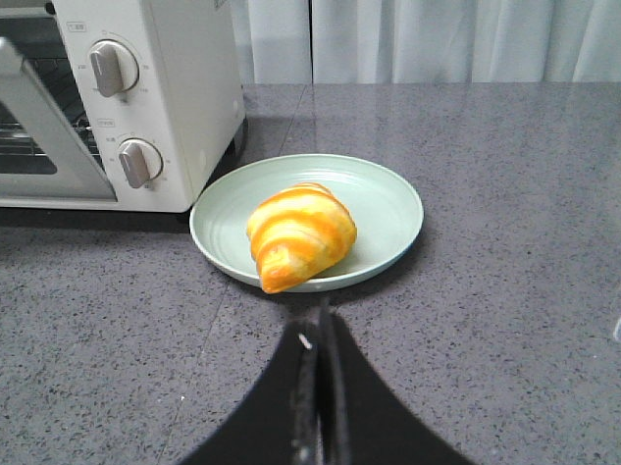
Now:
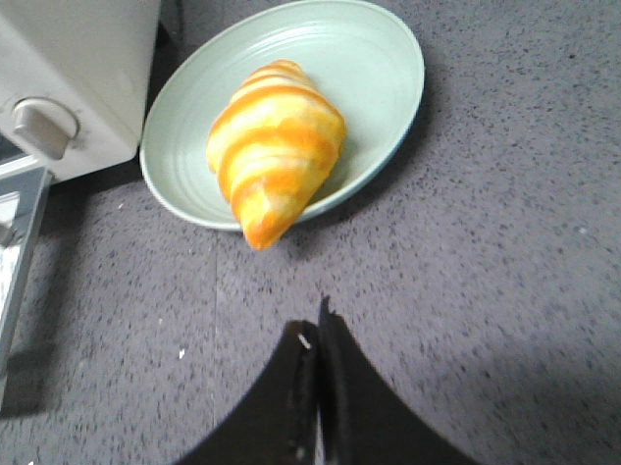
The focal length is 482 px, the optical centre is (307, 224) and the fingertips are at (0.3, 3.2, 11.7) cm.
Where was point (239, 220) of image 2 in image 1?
[260, 266]
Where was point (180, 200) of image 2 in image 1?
[209, 250]
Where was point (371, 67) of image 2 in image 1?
[383, 214]
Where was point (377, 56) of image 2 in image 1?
[389, 209]
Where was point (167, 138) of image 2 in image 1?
[212, 210]
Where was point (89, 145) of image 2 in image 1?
[158, 189]
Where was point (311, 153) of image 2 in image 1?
[328, 241]
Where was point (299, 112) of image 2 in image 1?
[329, 211]
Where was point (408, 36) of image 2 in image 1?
[416, 201]
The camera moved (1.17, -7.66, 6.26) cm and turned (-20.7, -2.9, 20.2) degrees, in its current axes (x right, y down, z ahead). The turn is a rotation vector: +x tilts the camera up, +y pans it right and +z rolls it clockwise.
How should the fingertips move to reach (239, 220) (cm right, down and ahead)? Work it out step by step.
Same point in image 1: (260, 266)
Lens distortion: small
Corrected for the turn = (260, 266) rotated by (20.7, 2.9, -20.2) degrees = (270, 102)
Disparity in y = 102 − 220 = -118 px
Pixels from centre = 102 − 224 = -122 px
Depth = (focal length × move down − pixels from centre × move ahead) ÷ disparity = (482 × (-7.66) − (-122) × 6.26) ÷ (-118) = (-3692.12 − (-763.72)) ÷ (-118) = -2928.4 ÷ (-118) = 24.8 cm
Right of the camera = (x − centre x) × depth ÷ focal length = (239 − 307) × 24.8 ÷ 482 = -3.5 cm
Down from the camera = (y − centre y) × depth ÷ focal length = (220 − 224) × 24.8 ÷ 482 = -0.2 cm
From the fingertips = (right, down, depth) − fingertips = (-3.5, -0.2, 24.8) − (0.3, 3.2, 11.7) = (-3.8, -3.4, 13.1) cm
Between the fingers? no
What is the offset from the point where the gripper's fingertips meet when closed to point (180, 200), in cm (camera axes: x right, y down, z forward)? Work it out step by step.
Same point in image 1: (209, 250)
Lens distortion: small
Corrected for the turn = (209, 250) rotated by (20.7, 2.9, -20.2) degrees = (215, 105)
Disparity in y = 105 − 200 = -95 px
Pixels from centre = 105 − 224 = -119 px
Depth = (focal length × move down − pixels from centre × move ahead) ÷ disparity = (482 × (-7.66) − (-119) × 6.26) ÷ (-95) = (-3692.12 − (-744.94)) ÷ (-95) = -2947.18 ÷ (-95) = 31.0 cm
Right of the camera = (x − centre x) × depth ÷ focal length = (180 − 307) × 31.0 ÷ 482 = -8.2 cm
Down from the camera = (y − centre y) × depth ÷ focal length = (200 − 224) × 31.0 ÷ 482 = -1.5 cm
From the fingertips = (right, down, depth) − fingertips = (-8.2, -1.5, 31.0) − (0.3, 3.2, 11.7) = (-8.5, -4.7, 19.3) cm
Between the fingers? no
